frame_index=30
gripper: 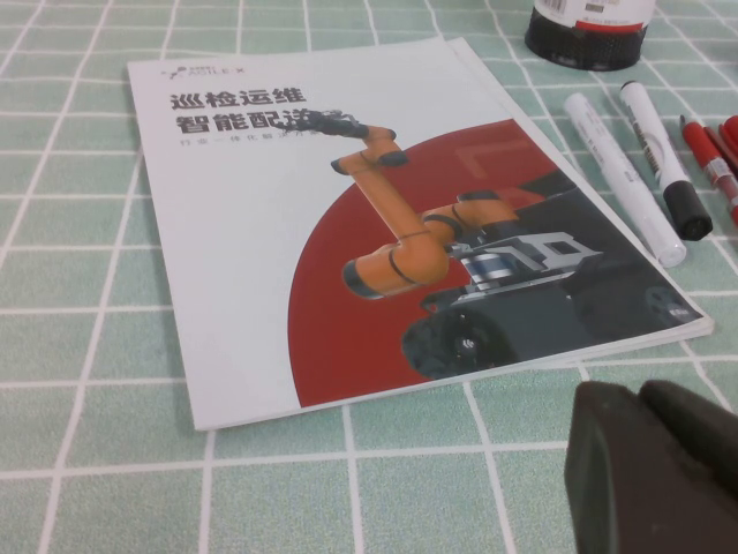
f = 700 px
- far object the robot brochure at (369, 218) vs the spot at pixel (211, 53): the spot at pixel (211, 53)
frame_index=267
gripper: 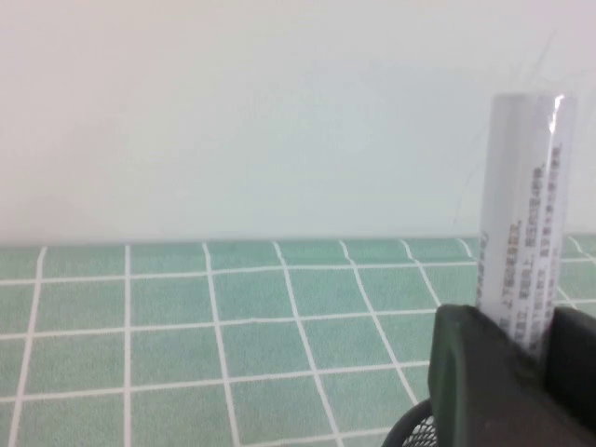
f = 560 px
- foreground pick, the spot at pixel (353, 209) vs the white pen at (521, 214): the white pen at (521, 214)
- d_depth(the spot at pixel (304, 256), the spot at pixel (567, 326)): 302 mm
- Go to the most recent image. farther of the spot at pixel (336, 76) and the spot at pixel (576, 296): the spot at pixel (576, 296)
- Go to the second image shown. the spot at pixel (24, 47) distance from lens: 299 mm
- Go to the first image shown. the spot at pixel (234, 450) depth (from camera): 244 mm
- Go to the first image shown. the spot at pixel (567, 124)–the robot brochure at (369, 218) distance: 170 mm
